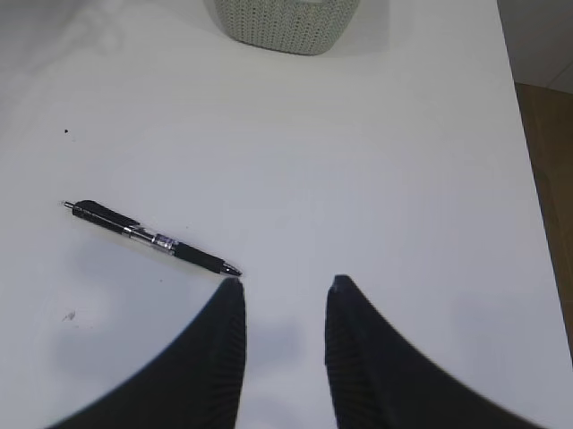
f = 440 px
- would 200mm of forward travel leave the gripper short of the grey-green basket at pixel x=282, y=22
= Yes.
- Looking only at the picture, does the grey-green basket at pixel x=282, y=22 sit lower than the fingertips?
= No.
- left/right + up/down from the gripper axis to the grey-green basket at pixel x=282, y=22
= 6mm to the right and 51mm up.
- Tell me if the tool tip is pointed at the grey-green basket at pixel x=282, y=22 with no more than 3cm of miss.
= No.
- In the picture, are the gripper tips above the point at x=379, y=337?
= Yes.
